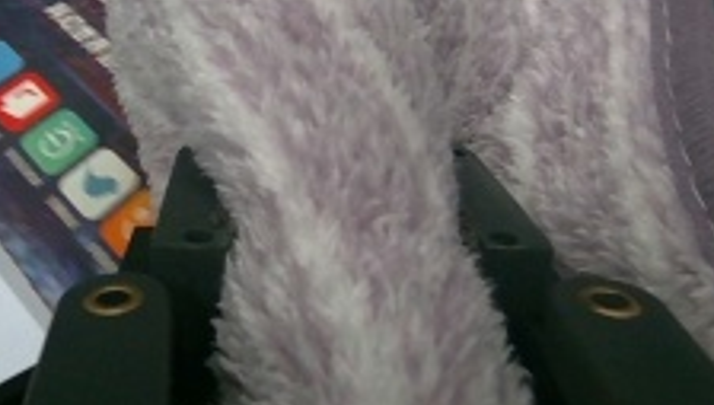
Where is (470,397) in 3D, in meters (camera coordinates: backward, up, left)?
(-0.073, -0.020, -0.011)

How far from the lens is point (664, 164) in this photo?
11.1 cm

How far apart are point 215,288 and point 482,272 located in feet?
0.101

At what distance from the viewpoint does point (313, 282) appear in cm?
7.6

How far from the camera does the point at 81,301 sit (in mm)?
70

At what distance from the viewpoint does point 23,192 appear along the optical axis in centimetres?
13.1

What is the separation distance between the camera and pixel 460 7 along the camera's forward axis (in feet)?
0.406

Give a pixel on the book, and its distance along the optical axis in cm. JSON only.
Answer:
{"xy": [20, 106], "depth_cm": 14.1}

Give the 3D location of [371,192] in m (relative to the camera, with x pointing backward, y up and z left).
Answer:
(-0.083, 0.001, -0.001)

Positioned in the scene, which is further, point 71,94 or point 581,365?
point 71,94

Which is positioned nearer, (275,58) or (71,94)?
(275,58)

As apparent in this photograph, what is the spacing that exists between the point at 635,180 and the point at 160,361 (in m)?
0.077

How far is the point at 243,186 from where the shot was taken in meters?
0.084

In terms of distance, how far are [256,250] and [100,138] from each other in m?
0.073

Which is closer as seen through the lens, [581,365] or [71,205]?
[581,365]

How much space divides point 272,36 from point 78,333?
4.5cm

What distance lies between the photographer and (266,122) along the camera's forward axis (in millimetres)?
85

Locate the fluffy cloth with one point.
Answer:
(355, 27)

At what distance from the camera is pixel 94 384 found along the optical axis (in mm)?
58
